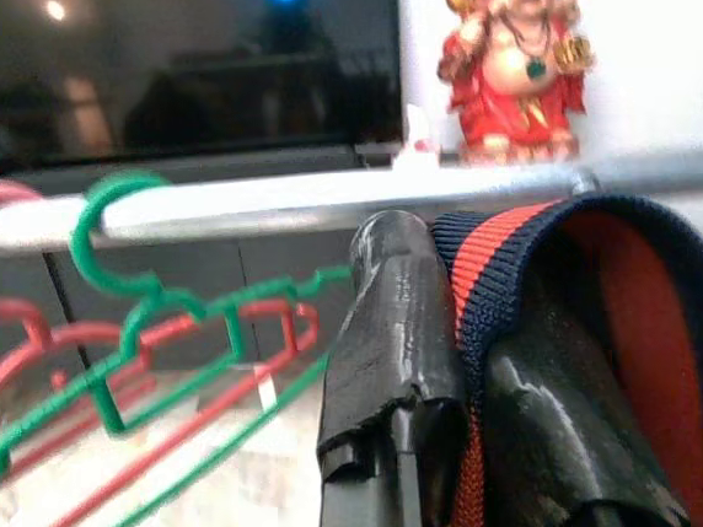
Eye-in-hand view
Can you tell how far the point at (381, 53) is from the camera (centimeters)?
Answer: 104.5 centimeters from the camera.
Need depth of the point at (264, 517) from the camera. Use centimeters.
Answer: The point at (264, 517) sits about 98.9 centimeters away.
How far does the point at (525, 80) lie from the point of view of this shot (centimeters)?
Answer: Estimated at 98.3 centimeters.
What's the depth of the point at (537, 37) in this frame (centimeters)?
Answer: 97.2 centimeters from the camera.
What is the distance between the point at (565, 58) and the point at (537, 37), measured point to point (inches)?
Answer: It's about 2.8 inches.
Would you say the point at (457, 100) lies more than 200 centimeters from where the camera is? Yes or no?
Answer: No.
